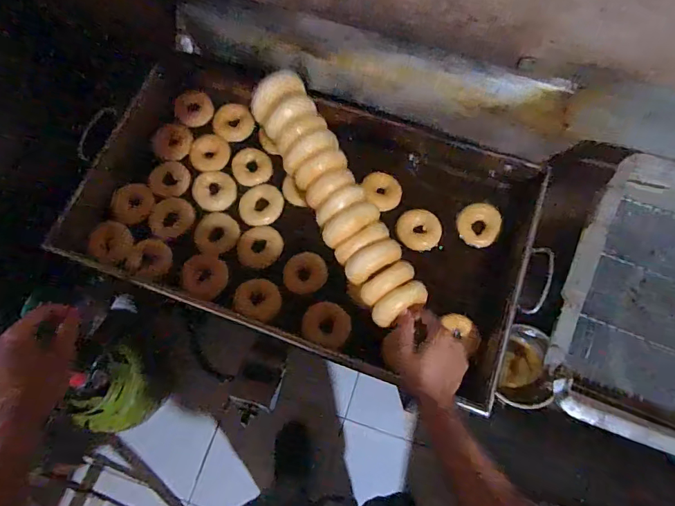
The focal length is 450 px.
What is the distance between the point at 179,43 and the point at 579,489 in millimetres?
1243

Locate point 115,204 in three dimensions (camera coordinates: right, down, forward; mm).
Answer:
(-471, -102, 951)

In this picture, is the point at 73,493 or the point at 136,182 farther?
the point at 73,493

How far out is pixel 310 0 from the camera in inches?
34.44

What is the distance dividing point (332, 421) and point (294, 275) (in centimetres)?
88.3

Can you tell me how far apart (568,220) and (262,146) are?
2.131 ft

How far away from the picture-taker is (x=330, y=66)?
96.1 centimetres

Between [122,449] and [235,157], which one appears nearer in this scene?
[235,157]

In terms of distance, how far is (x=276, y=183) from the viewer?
0.955 metres

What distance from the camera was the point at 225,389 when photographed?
5.129 ft

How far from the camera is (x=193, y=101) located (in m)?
1.030

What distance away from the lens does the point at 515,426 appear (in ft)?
3.376

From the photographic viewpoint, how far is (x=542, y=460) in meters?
0.959

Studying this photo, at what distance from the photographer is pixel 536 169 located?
0.846 metres

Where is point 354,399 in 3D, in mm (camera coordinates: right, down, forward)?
(59, 511, 1563)

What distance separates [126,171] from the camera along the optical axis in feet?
3.208

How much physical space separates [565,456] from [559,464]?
0.021m

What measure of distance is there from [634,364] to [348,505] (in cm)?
98.4

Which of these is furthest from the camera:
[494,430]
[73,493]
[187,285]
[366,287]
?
[73,493]

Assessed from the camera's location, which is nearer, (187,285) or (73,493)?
(187,285)

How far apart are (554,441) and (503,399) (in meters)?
0.144

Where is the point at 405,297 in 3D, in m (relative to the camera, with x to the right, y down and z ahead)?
(0.099, 0.065, 0.651)

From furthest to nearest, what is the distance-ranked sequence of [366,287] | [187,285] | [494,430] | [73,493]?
1. [73,493]
2. [494,430]
3. [187,285]
4. [366,287]
